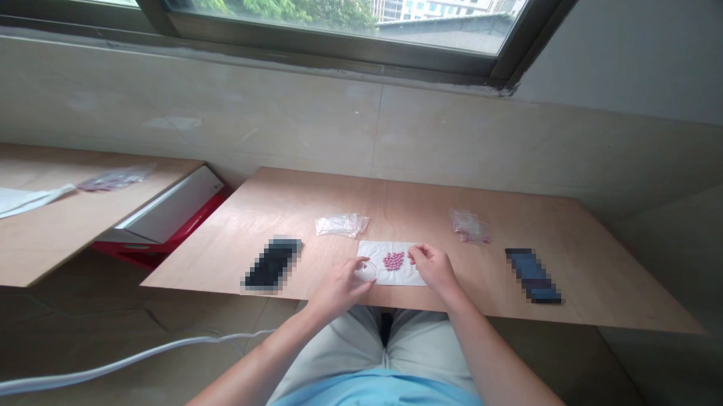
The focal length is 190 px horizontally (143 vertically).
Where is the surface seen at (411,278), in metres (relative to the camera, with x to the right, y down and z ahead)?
(0.116, 0.231, 0.426)

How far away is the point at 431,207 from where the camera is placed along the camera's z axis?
601 mm

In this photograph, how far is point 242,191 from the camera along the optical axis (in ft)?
2.11

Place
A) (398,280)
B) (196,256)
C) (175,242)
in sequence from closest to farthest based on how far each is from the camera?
(398,280) < (196,256) < (175,242)

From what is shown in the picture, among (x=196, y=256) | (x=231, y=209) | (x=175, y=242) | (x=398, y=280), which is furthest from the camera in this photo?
(x=175, y=242)

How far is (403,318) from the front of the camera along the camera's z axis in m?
0.44

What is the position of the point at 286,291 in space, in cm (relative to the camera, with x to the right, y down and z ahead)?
(-15.5, 24.6, 41.2)

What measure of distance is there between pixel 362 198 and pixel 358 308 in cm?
39.7

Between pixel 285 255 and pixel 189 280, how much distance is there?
0.631ft

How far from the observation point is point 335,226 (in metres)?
0.53

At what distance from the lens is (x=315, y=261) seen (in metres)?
0.46

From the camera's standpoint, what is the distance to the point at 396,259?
1.520 ft

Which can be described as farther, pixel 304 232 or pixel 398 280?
pixel 304 232

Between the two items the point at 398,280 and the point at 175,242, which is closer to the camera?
the point at 398,280

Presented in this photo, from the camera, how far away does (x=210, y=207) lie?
0.78 meters

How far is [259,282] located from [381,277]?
25.1cm

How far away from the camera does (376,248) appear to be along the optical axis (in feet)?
1.60

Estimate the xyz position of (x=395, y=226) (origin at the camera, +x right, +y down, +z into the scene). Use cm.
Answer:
(10.0, 9.0, 54.0)

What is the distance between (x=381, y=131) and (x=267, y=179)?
439 millimetres

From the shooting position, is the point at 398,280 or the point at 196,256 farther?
the point at 196,256

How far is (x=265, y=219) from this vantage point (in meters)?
0.56

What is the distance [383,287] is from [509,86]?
2.177ft

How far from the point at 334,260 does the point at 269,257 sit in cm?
14.3
